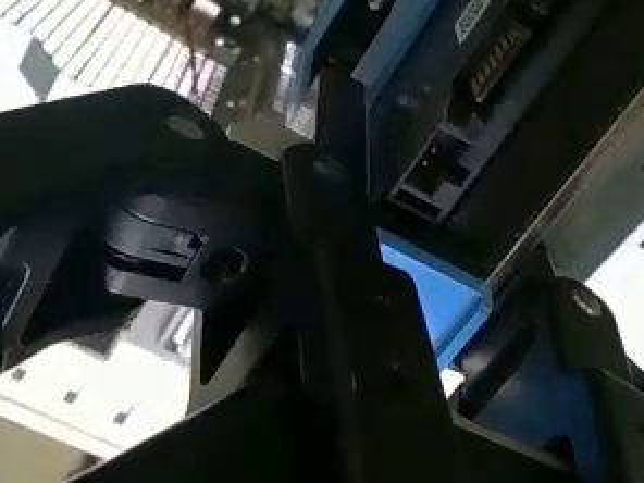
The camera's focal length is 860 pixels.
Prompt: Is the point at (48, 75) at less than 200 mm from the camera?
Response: No

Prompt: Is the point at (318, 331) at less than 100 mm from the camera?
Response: Yes

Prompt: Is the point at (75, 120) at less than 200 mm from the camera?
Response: Yes

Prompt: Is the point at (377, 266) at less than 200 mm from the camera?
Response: Yes

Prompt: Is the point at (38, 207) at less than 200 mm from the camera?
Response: Yes

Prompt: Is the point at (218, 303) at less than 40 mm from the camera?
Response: No

